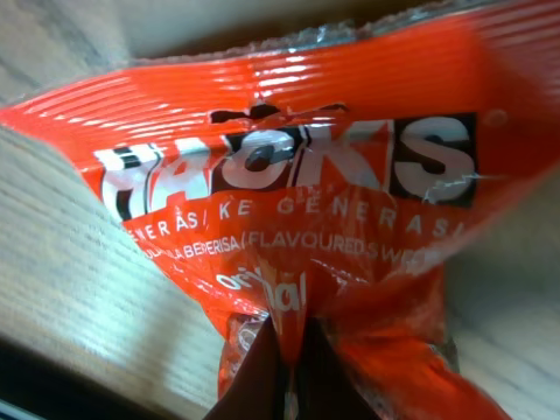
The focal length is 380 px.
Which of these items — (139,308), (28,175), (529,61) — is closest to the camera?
(529,61)

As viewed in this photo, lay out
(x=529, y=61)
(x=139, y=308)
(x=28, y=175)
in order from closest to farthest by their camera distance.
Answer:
(x=529, y=61)
(x=28, y=175)
(x=139, y=308)

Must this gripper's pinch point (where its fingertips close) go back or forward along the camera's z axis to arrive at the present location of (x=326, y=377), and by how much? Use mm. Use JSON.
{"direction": "back", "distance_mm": 32}

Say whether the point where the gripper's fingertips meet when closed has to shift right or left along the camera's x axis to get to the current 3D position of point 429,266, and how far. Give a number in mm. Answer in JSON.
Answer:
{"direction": "right", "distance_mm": 38}

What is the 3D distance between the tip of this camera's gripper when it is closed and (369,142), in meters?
0.056

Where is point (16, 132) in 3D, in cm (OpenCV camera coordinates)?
(-8.4, -2.5, 12.3)

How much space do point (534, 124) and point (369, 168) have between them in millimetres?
44

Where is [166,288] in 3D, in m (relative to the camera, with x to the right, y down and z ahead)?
(-0.043, 0.030, 0.144)

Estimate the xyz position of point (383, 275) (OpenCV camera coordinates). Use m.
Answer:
(0.025, 0.016, 0.093)

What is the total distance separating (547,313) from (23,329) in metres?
0.207

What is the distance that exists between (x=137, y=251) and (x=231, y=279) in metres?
0.060

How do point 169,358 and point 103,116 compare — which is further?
point 169,358

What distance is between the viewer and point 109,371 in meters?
0.170

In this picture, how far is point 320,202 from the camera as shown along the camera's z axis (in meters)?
0.089

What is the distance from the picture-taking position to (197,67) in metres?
0.093

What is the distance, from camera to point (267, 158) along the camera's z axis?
98 mm

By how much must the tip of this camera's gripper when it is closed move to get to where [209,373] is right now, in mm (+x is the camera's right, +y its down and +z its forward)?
(-33, 36, 68)

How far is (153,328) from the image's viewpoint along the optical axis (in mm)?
155

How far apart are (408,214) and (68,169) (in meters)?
0.108

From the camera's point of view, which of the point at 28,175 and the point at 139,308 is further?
the point at 139,308

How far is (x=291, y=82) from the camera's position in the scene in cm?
9.3

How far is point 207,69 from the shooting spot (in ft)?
0.306

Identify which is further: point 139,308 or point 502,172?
point 139,308

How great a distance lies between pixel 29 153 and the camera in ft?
0.412

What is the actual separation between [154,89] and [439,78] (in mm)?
71

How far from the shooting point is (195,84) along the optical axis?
0.096 meters
